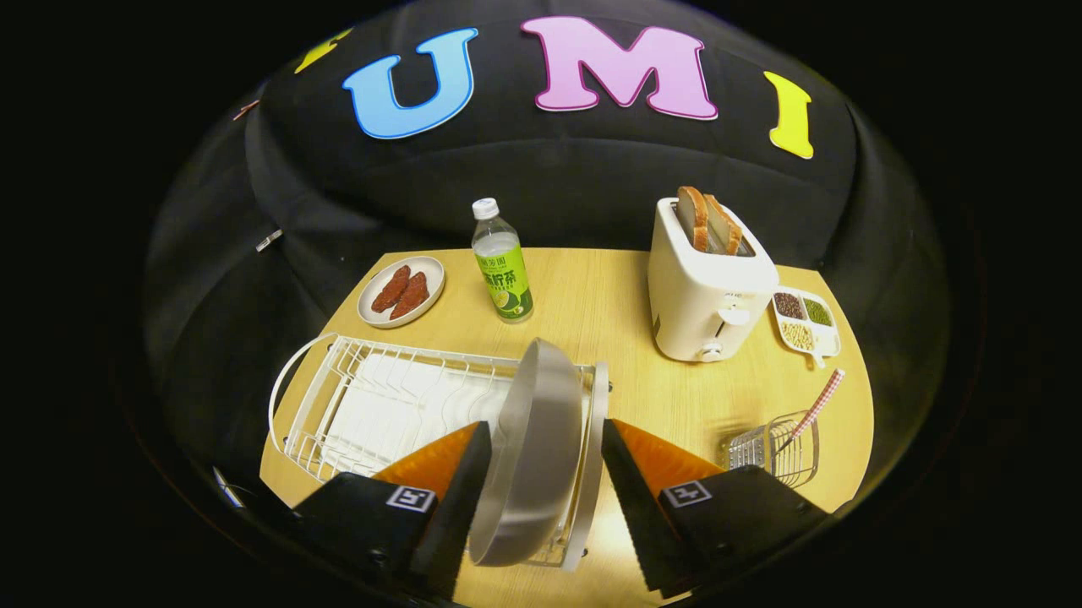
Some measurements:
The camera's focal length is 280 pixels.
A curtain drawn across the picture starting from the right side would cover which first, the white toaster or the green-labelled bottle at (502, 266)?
The white toaster
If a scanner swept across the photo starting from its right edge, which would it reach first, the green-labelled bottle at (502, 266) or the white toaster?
The white toaster
